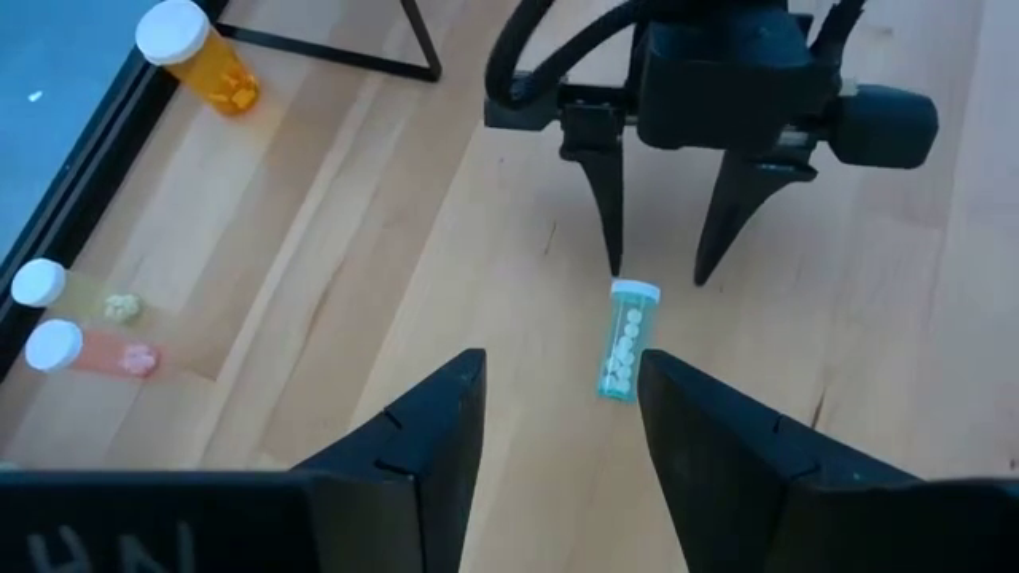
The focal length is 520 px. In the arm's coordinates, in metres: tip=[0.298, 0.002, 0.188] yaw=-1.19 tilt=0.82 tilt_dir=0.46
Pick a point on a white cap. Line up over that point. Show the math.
White cap: at (171, 32)
Where the gripper would land: (565, 484)
Gap right in the image ≈ -0.227 m
Gap up in the image ≈ 0.250 m
Image right, in the arm's axes = (cos(yaw), sin(yaw)) = (cos(-1.19), sin(-1.19)) = (0.372, -0.928)
Image up, in the arm's axes = (-sin(yaw), cos(yaw)) = (0.928, 0.372)
Move = gap right × image right + gap up × image up = -0.227 × (0.372, -0.928) + 0.250 × (0.928, 0.372) = (0.148, 0.304) m
Goal = tip + move = (0.298, 0.002) + (0.148, 0.304) = (0.446, 0.306) m
Length of the move = √(0.148² + 0.304²) = 0.338 m
Already lined up (within 0.02 m)? 0.338 ≥ 0.02, so no
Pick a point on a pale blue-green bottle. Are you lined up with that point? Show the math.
Pale blue-green bottle: at (634, 295)
Where the gripper would land: (565, 484)
Gap right in the image ≈ 0.042 m
Gap up in the image ≈ 0.093 m
Image right, in the arm's axes = (cos(yaw), sin(yaw)) = (cos(-1.19), sin(-1.19)) = (0.372, -0.928)
Image up, in the arm's axes = (-sin(yaw), cos(yaw)) = (0.928, 0.372)
Move = gap right × image right + gap up × image up = 0.042 × (0.372, -0.928) + 0.093 × (0.928, 0.372) = (0.102, -0.004) m
Goal = tip + move = (0.298, 0.002) + (0.102, -0.004) = (0.400, -0.002) m
Length of the move = √(0.102² + (-0.004)²) = 0.102 m
Lined up (within 0.02 m)? 0.102 ≥ 0.02, so no
